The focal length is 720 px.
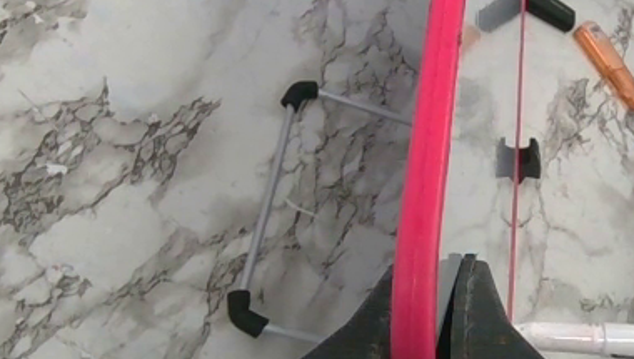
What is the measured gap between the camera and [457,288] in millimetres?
126

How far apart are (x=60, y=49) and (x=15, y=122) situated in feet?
0.16

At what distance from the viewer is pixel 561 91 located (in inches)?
21.26

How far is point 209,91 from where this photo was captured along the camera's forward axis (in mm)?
421

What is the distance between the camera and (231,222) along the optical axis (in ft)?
1.27

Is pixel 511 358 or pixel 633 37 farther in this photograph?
pixel 633 37

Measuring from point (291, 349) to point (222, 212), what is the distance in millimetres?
79

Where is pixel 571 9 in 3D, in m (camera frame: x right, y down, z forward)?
(0.211, -0.142, 0.574)

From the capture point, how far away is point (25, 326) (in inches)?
13.09

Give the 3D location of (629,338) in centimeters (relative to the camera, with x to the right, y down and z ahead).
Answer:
(8.4, 4.3, 18.3)

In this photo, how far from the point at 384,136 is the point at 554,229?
13.4cm

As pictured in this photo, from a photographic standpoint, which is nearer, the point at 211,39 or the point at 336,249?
the point at 336,249

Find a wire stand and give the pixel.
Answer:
[271, 197]

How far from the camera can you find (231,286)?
0.37 metres

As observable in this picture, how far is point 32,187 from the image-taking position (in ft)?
1.19

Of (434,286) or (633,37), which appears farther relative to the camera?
(633,37)

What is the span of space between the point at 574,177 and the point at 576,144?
32mm

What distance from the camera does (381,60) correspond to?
481 millimetres
